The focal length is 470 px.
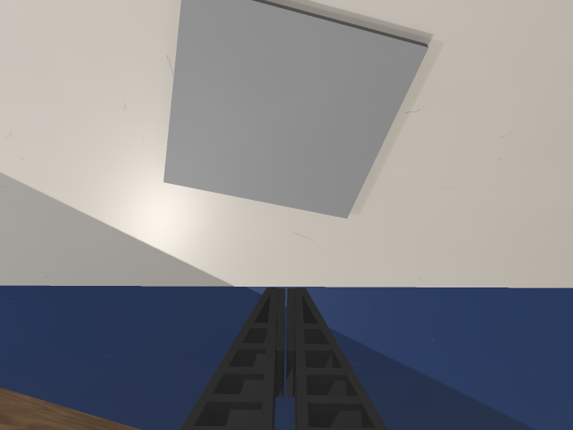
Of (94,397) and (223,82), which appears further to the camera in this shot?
(94,397)

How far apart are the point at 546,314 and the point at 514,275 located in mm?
63

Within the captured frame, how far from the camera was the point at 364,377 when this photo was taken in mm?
423

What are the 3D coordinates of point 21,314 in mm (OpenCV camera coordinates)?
(-204, 77, 363)

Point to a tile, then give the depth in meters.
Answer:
(282, 103), 0.227 meters

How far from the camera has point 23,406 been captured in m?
0.548

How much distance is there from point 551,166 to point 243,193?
17.0 centimetres

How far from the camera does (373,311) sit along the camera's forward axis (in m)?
0.354

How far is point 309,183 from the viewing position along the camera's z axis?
0.262 meters

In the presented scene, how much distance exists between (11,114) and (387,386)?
369mm

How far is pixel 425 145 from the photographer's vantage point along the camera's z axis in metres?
0.248

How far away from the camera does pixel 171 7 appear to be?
20.1 centimetres

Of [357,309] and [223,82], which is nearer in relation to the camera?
[223,82]

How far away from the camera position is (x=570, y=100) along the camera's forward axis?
0.752 ft

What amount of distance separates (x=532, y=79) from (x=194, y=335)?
0.295m

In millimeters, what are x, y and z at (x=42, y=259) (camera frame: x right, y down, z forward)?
(-163, 30, 315)

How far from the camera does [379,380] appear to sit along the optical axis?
426mm

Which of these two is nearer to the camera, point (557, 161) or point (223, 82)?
point (223, 82)
